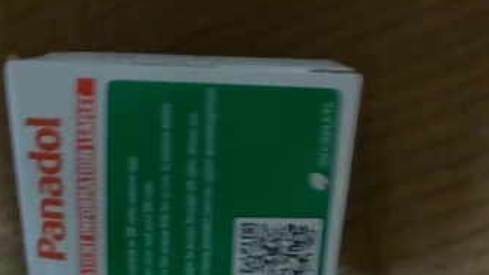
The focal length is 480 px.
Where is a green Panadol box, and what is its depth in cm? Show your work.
Pixel: (182, 151)
Opposite edges: (27, 254), (336, 254)
Apparent span = 336 - 27 = 309 px
Real span: about 4.9 cm
Depth = focal length * real span / apparent span = 480 * 4.9 / 309 = 7.6 cm
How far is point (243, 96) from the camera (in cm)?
6.8
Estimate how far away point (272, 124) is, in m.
0.070
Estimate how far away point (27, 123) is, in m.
0.069
